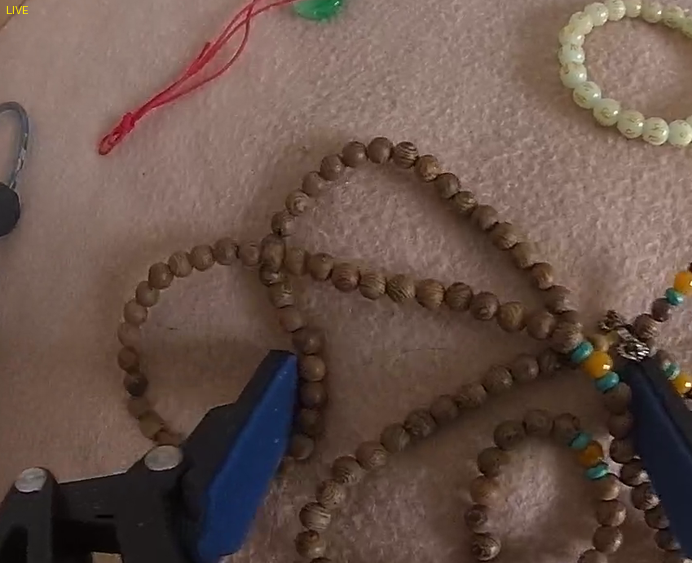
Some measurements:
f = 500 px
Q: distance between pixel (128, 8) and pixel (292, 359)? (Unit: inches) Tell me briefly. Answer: About 6.7 inches apart.
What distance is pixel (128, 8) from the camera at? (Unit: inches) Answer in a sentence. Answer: Pixel (128, 8) sits about 7.1 inches away.
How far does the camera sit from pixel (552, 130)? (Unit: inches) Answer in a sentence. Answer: Pixel (552, 130) sits about 4.8 inches away.
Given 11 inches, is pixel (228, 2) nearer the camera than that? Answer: Yes.
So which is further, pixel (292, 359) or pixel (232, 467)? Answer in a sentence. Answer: That's pixel (292, 359).
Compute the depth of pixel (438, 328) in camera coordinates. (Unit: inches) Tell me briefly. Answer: About 4.5 inches.
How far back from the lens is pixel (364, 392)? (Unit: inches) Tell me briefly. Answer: Estimated at 4.4 inches.
